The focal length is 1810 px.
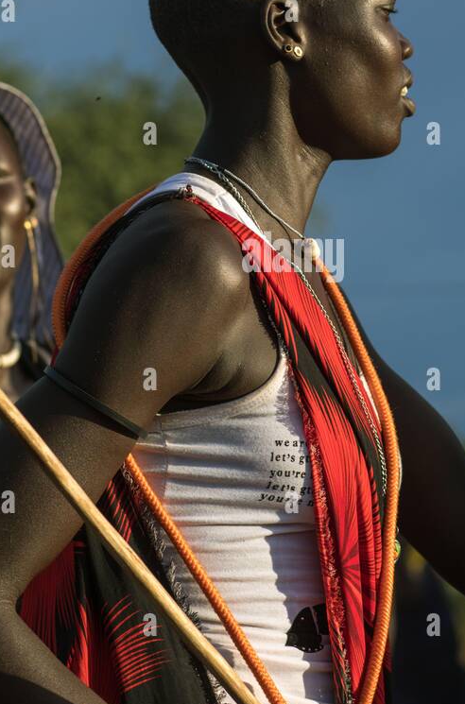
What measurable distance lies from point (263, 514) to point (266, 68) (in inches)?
24.9

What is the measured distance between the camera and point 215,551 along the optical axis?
2.28 metres

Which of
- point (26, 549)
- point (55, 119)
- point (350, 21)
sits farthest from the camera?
point (55, 119)

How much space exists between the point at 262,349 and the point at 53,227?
8.59ft

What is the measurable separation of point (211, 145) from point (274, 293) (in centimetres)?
32

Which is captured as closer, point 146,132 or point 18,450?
point 18,450

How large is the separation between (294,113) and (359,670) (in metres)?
0.77

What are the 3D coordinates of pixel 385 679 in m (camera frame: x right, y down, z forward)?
(0.21, 0.45, 2.48)

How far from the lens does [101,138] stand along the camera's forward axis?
1938 cm

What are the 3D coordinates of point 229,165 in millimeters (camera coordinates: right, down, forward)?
(-5, -259, 2503)

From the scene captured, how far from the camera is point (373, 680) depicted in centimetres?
238

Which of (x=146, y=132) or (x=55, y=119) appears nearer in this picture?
(x=146, y=132)

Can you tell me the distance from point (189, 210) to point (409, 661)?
27.2ft

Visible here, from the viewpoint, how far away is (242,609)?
2.28 meters

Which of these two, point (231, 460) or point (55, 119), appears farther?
point (55, 119)

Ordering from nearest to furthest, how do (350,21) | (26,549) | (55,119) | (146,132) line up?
(26,549)
(350,21)
(146,132)
(55,119)

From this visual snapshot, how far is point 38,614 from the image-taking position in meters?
2.26

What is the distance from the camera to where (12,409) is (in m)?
2.05

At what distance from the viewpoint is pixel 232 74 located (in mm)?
2517

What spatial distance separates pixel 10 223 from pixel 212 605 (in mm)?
2528

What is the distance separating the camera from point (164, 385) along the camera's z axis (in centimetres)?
213

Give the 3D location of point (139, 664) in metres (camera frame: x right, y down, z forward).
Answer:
(-0.11, 0.38, 2.22)

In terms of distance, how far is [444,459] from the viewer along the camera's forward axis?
9.16ft
